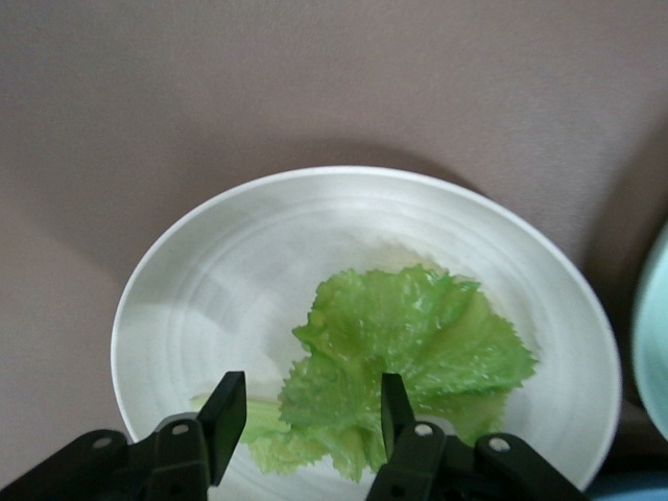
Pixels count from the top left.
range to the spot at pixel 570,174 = 16.3 cm
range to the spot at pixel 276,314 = 19.2 cm
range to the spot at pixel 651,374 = 17.0 cm
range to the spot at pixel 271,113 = 16.7 cm
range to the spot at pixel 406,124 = 16.3 cm
